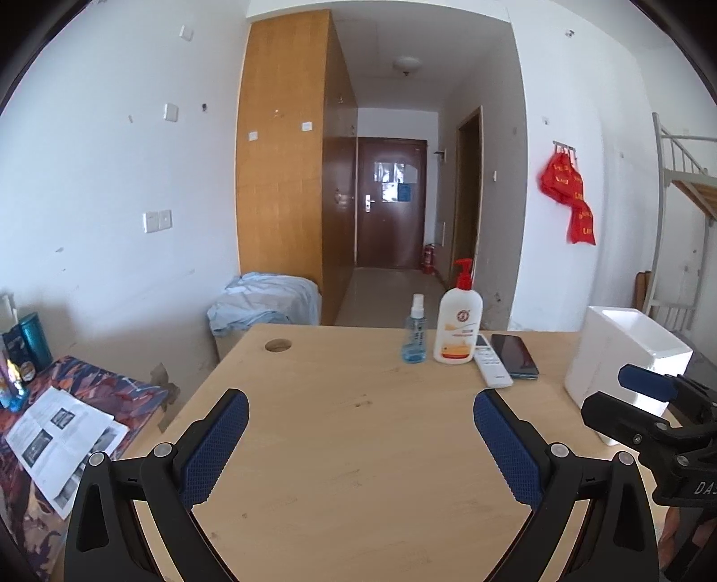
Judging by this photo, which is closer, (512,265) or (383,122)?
(512,265)

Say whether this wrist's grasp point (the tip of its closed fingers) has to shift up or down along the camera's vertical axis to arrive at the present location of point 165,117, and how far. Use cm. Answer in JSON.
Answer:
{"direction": "up", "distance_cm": 90.7}

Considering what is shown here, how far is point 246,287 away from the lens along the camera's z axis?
161.7cm

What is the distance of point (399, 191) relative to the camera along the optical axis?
3802 millimetres

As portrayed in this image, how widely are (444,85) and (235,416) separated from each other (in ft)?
11.867

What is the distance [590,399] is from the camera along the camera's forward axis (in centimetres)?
9.6

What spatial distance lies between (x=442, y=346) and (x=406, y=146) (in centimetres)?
397.8

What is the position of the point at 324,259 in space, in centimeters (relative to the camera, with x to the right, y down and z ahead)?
(-23.7, -34.2, 178.7)

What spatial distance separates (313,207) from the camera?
1.594m

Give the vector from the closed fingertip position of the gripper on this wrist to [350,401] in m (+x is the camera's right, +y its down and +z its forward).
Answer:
(-0.014, 0.103, 0.278)

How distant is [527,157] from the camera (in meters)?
1.277

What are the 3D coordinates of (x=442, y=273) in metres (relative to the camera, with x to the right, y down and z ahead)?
(1.077, -0.502, 3.465)

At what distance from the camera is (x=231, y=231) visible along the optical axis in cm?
157.9

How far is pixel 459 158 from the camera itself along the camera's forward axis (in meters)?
2.579

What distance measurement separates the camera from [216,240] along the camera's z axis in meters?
1.430

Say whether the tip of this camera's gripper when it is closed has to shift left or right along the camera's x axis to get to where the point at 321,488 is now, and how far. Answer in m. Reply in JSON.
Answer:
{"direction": "left", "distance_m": 0.043}

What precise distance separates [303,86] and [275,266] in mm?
1230

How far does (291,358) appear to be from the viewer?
0.517 m

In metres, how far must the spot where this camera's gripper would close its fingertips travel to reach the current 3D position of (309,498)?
0.214

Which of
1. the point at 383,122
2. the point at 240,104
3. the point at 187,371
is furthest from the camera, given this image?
the point at 383,122

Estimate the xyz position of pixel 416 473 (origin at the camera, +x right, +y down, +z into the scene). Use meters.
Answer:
(0.067, 0.192, 0.282)

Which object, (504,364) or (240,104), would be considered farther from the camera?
(240,104)

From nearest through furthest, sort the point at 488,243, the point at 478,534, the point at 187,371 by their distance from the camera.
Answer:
the point at 478,534, the point at 187,371, the point at 488,243

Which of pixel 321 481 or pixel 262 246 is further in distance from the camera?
pixel 262 246

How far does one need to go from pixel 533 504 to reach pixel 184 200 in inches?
58.94

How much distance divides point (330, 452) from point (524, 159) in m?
1.853

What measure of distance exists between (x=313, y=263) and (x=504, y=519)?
5.522 feet
